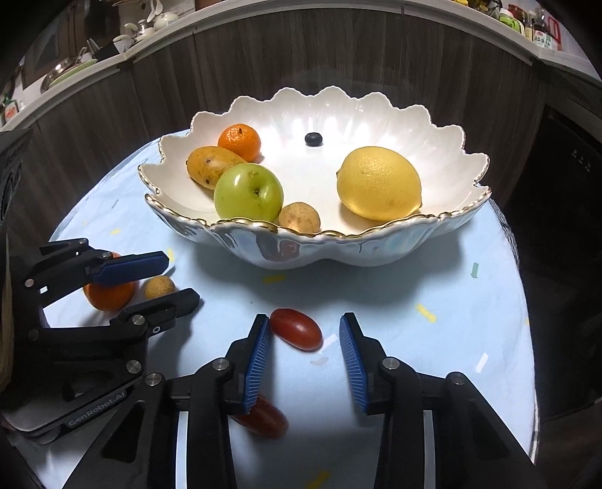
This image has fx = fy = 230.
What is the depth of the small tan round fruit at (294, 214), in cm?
15.1
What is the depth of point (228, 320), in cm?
13.1
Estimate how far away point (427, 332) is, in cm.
11.6
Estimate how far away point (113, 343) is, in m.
0.07
